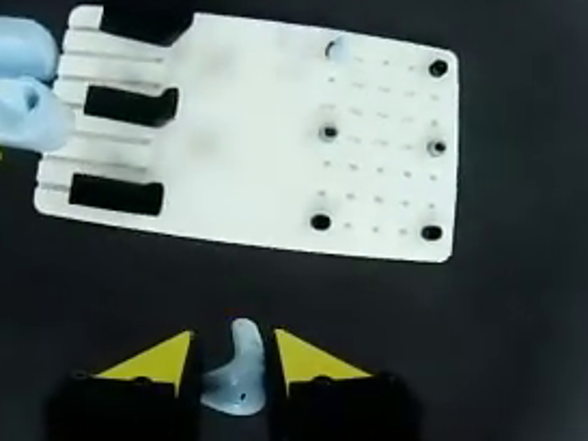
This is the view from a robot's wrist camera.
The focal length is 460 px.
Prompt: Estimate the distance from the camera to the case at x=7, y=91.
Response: 128 millimetres

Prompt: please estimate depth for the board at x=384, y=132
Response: 311 millimetres

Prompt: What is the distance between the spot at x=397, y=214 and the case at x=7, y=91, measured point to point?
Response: 252 millimetres

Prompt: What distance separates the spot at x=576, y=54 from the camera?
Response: 342 millimetres

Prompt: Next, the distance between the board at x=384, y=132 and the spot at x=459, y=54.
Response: 98 millimetres

